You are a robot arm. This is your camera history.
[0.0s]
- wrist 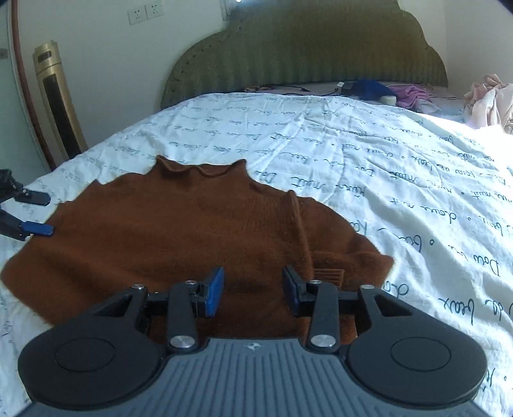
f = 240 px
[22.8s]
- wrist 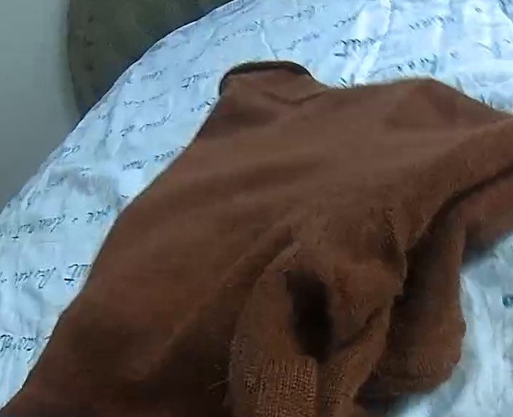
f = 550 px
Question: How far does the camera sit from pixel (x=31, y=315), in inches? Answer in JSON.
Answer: {"value_in": 15.4}

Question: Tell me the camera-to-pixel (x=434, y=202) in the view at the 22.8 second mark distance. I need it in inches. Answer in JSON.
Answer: {"value_in": 5.8}

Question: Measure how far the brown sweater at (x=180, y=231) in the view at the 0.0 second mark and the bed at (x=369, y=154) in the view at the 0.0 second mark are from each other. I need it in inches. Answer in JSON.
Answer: {"value_in": 12.1}

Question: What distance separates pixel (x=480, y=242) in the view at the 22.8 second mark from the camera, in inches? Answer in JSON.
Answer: {"value_in": 6.8}

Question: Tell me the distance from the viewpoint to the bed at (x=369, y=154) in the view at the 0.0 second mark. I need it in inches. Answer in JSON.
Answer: {"value_in": 13.8}

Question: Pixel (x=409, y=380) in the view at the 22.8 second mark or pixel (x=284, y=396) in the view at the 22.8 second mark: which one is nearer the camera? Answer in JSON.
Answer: {"value": "pixel (x=284, y=396) in the view at the 22.8 second mark"}

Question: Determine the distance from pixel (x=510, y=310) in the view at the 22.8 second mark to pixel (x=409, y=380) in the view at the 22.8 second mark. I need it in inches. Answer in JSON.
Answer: {"value_in": 1.6}

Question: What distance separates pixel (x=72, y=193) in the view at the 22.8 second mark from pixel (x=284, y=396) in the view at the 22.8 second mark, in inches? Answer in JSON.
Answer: {"value_in": 18.4}

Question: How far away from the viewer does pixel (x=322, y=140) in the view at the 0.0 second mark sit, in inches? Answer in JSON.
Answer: {"value_in": 15.9}

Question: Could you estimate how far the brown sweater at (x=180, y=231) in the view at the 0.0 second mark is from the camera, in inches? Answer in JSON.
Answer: {"value_in": 9.8}

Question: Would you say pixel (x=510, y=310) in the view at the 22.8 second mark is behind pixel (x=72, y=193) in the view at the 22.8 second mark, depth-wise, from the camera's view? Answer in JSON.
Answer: {"value": false}

